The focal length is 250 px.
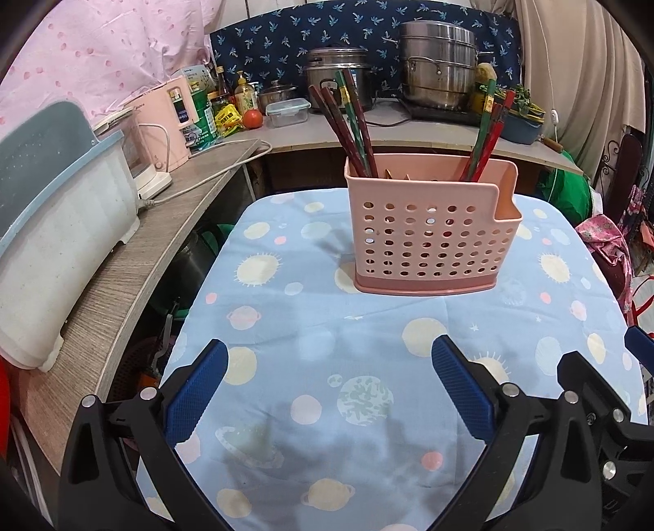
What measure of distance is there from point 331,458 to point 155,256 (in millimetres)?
328

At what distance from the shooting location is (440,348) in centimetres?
10.1

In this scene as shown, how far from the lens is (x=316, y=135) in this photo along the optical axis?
0.63 metres

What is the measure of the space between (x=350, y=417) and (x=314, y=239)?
0.831 ft

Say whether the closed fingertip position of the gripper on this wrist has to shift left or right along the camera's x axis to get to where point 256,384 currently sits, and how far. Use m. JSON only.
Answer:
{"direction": "left", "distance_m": 0.072}

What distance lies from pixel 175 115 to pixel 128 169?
1.034 ft

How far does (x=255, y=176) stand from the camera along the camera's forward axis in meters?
0.76

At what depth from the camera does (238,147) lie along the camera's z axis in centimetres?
57.1

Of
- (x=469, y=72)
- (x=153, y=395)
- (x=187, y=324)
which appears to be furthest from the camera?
(x=469, y=72)

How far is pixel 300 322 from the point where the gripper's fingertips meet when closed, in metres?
0.15

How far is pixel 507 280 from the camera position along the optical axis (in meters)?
0.27

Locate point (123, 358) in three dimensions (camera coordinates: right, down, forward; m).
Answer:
(-0.505, 0.231, 0.436)

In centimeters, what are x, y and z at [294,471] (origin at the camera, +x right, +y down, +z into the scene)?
(-2.9, 18.3, 16.5)

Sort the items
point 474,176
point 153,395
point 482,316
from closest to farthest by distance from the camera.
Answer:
point 153,395
point 474,176
point 482,316

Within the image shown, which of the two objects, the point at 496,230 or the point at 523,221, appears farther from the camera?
the point at 523,221

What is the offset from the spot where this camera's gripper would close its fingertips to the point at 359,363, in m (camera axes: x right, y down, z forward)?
(0.032, 0.063, 0.105)

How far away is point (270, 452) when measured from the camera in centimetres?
17.9

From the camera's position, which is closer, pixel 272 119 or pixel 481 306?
pixel 481 306

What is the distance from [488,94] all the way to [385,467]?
356 mm

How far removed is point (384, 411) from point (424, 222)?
17.7 centimetres

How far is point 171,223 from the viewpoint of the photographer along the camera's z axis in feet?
1.15

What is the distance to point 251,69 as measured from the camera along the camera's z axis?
2.916 ft

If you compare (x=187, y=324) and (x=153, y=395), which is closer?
(x=153, y=395)

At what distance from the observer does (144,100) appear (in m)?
0.39

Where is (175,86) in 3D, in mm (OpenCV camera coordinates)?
(-394, -460, 435)

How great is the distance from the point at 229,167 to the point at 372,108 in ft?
2.18

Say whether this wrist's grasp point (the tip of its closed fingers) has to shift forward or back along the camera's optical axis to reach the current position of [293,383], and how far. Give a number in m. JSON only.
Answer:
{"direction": "forward", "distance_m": 0.098}
